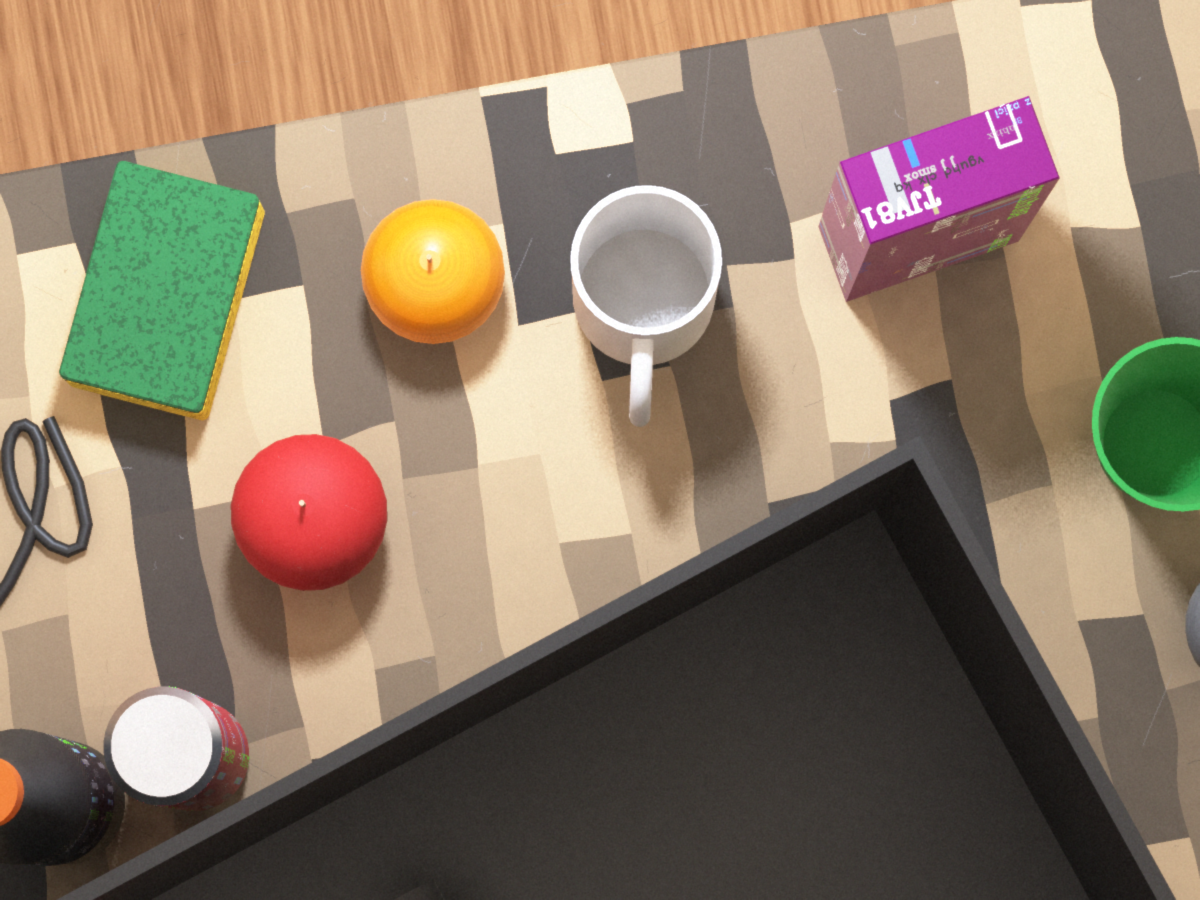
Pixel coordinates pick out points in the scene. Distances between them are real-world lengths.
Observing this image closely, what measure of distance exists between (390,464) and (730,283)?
0.616ft

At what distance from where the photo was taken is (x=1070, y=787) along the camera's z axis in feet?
5.264

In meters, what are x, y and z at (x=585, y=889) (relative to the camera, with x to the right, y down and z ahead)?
(-0.007, 0.210, 1.743)

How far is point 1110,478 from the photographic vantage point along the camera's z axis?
1.727m

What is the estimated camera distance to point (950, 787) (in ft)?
5.736

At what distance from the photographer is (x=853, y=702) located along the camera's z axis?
5.752 ft

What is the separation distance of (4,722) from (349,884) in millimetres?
184

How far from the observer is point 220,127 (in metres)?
2.405

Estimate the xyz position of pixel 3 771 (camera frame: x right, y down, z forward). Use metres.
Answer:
(-0.249, 0.134, 1.522)

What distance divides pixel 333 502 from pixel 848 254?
0.267m

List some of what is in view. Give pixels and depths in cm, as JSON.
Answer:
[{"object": "box", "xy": [936, 198], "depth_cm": 161.9}]

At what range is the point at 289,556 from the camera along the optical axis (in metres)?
1.703

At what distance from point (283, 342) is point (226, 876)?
0.851ft

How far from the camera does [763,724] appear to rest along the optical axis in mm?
1752

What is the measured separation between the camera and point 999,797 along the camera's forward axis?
5.734 feet
